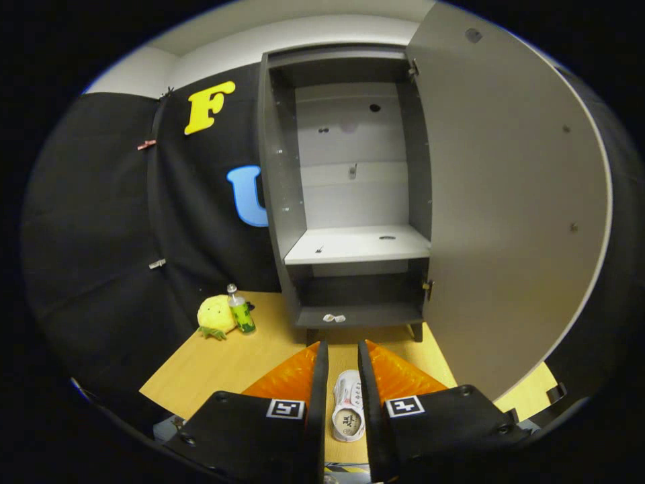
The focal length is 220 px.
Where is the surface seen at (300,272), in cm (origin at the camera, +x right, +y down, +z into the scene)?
(-6.2, 9.8, 61.1)

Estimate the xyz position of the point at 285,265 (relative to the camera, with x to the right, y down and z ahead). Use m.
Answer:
(-0.084, 0.059, 0.488)

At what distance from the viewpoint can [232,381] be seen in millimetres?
429

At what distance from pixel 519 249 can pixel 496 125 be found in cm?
16.8

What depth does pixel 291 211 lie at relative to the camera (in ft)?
1.871

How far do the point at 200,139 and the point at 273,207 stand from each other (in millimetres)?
677

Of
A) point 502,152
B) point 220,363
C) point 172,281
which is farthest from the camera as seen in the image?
point 172,281

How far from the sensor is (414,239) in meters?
0.522

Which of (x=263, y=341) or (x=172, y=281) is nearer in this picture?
(x=263, y=341)

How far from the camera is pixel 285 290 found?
0.496 metres

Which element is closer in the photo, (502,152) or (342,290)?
(502,152)

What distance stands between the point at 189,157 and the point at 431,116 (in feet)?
3.010

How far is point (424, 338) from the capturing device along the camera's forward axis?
1.741 ft

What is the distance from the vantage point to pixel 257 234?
856 mm

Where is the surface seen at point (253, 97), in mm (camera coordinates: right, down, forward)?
(-304, -692, 697)

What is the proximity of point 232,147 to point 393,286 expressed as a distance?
84.4 cm

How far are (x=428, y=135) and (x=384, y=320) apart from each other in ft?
1.596

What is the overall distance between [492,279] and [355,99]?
0.692 metres

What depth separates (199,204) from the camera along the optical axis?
80.8 centimetres

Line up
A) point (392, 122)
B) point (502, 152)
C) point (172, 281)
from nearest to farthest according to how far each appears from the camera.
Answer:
point (502, 152) < point (392, 122) < point (172, 281)

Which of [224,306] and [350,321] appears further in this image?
[224,306]

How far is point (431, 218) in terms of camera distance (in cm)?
46.3

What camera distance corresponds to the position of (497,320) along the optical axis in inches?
7.70
